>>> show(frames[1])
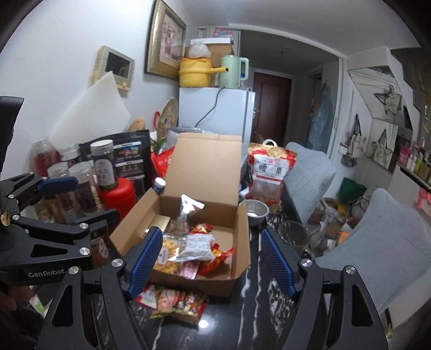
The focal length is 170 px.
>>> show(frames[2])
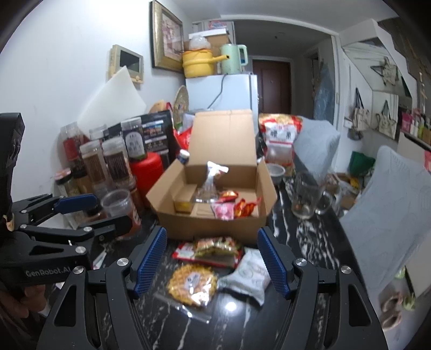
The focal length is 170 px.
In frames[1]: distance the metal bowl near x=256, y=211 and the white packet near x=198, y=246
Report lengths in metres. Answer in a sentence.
It comes to 0.281 m.
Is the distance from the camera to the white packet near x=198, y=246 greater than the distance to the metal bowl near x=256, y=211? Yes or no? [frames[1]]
no
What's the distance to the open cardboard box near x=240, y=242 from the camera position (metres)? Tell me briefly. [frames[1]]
Estimated at 0.332 m.
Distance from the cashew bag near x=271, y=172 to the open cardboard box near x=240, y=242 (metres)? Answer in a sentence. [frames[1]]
The distance is about 0.293 m.
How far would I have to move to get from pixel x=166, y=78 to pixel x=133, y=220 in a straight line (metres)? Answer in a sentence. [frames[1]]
My estimate is 0.985 m.
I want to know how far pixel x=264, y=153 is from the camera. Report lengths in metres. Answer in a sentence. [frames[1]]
The depth is 0.543 m.
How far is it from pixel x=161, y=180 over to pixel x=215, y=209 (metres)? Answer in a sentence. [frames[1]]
The distance is about 0.181 m.
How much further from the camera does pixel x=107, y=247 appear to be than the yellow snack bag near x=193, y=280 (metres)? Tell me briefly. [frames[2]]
By about 0.096 m.
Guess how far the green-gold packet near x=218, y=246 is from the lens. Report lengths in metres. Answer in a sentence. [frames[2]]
It's about 0.288 m away.
